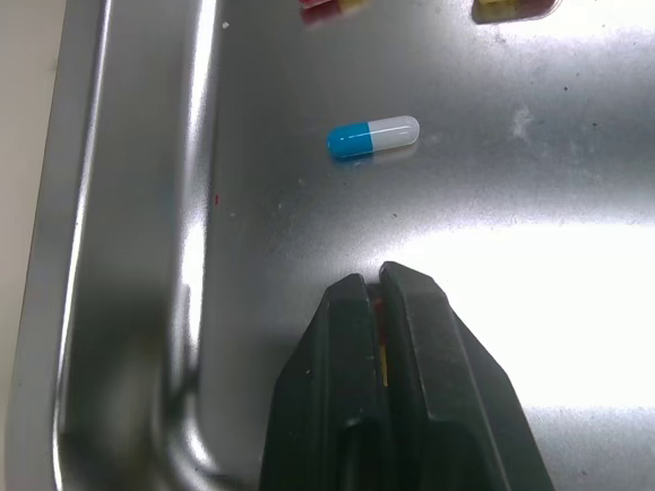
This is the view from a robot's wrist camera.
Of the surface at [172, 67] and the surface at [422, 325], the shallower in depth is the surface at [422, 325].
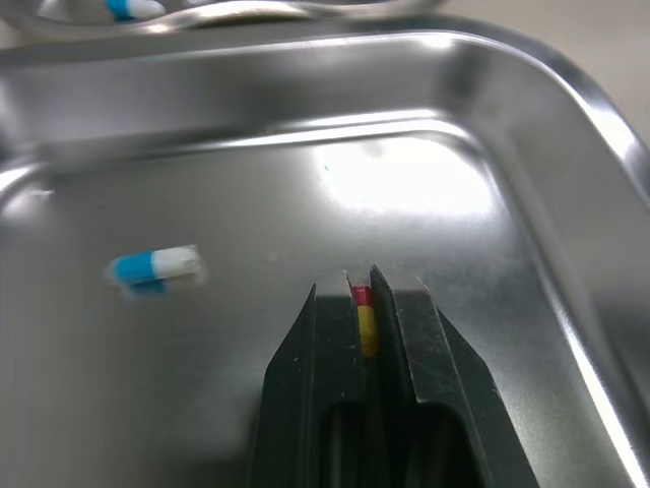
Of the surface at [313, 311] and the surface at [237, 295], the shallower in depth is the surface at [313, 311].
